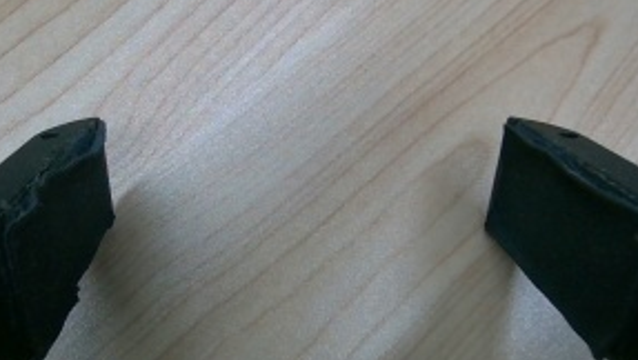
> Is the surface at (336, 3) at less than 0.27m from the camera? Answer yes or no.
Yes.
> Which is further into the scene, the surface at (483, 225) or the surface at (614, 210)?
surface at (483, 225)
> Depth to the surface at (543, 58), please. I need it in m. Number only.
0.124
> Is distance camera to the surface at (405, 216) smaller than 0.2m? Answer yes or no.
Yes.
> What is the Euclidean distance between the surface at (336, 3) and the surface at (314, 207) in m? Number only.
0.056
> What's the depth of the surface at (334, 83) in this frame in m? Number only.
0.115
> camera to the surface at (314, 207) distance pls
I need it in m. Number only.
0.103
